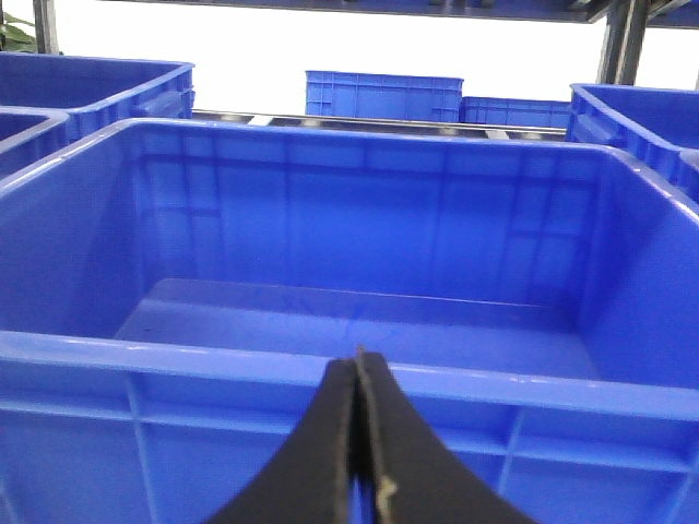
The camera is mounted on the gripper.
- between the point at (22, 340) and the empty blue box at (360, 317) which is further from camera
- The empty blue box at (360, 317).
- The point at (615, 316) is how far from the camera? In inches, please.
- Roughly 16.4 in.
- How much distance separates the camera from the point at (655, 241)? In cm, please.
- Roughly 36.8 cm.
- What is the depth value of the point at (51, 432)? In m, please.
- Roughly 0.211 m.
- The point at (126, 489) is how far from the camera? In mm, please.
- Roughly 223 mm.
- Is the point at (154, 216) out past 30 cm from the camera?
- Yep.
